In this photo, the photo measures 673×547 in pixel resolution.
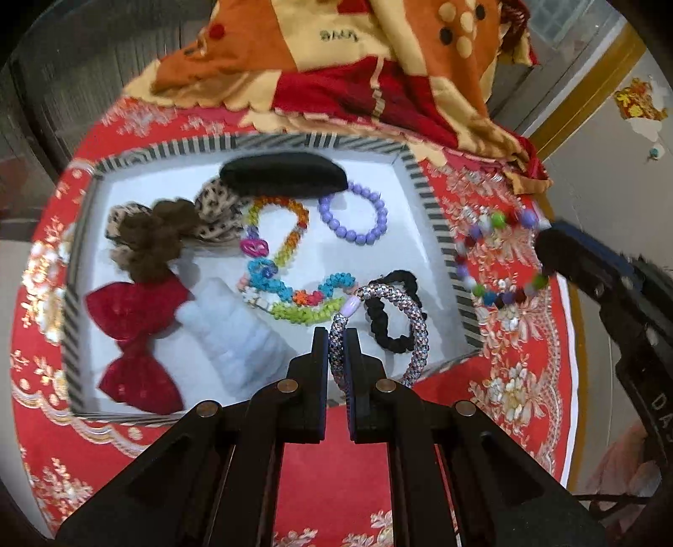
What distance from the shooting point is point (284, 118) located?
0.267 metres

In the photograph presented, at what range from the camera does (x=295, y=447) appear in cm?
15.9

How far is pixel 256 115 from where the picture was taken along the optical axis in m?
0.260

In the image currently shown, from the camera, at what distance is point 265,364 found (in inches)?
5.44

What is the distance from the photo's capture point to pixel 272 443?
0.055m

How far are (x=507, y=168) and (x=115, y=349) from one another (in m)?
0.589

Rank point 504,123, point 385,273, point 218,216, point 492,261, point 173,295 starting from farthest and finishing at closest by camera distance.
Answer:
1. point 504,123
2. point 492,261
3. point 385,273
4. point 218,216
5. point 173,295

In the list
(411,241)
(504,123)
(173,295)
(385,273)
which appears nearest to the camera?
(173,295)

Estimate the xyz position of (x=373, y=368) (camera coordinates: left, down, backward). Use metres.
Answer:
(-0.015, 0.036, -0.094)

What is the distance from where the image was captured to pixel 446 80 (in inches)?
10.89

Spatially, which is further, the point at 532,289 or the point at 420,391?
the point at 420,391

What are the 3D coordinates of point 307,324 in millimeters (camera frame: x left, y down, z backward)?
(19, 37, -192)

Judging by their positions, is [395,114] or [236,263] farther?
[395,114]

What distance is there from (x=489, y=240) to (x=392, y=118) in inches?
8.21

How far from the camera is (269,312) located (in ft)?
0.614

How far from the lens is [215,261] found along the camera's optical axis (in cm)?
19.0

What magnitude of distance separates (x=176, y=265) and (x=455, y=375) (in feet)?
0.863

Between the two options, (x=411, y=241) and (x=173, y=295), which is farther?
(x=411, y=241)

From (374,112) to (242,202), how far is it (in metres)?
0.223

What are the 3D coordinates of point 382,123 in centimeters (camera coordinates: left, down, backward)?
(-6.8, -20.8, -30.7)

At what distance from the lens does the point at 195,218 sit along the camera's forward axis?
0.550ft

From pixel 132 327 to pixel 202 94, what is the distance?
11.65 inches

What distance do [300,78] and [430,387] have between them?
0.378 meters
